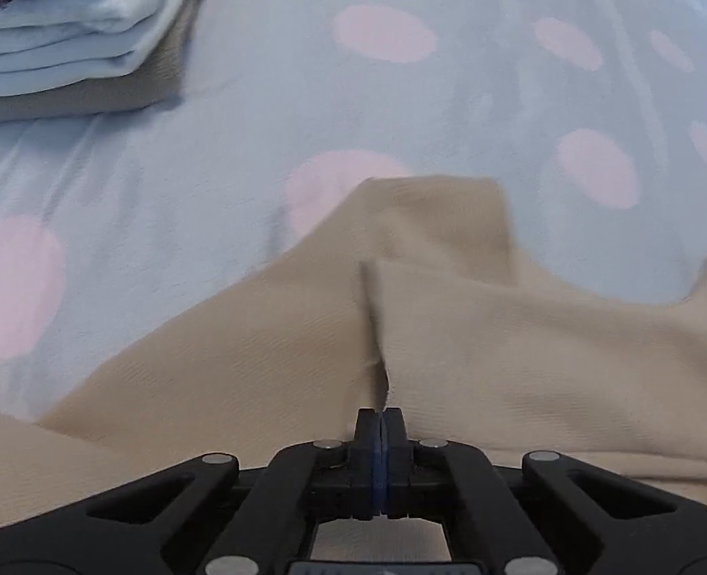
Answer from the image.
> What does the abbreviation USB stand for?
Universal Serial Bus
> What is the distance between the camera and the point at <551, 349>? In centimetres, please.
22.4
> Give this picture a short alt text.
Robot gripper over beige fabric
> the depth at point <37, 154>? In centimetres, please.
22.4
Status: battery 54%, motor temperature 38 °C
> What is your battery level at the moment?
My battery is at 54%.
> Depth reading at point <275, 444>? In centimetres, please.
18.8
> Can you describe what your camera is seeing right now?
My black gripper is above a piece of beige fabric, which lies partly folded on a light blue cloth with pink spots, and there is a folded stack of cloth in the top left corner.
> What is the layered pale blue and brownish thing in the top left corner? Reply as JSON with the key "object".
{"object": "stack of folded cloth"}
